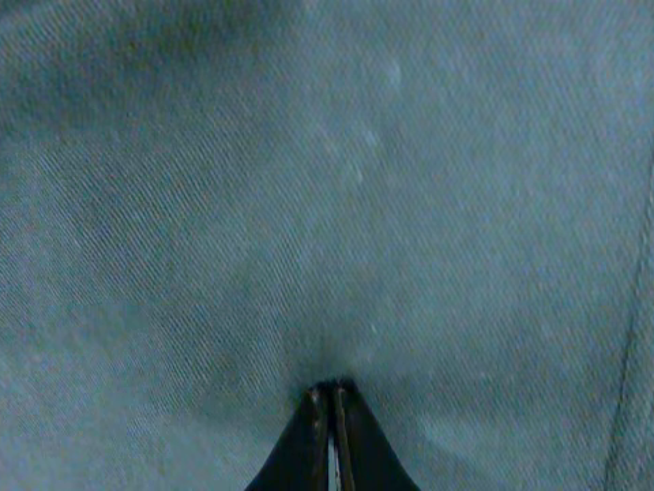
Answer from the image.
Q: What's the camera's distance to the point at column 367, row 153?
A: 0.084 metres
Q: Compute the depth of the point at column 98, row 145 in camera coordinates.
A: 0.094 metres
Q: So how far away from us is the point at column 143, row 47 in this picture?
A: 0.084 metres
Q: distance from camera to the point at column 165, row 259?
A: 0.097 metres
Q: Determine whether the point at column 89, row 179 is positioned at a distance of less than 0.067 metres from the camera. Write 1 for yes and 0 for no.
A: 0
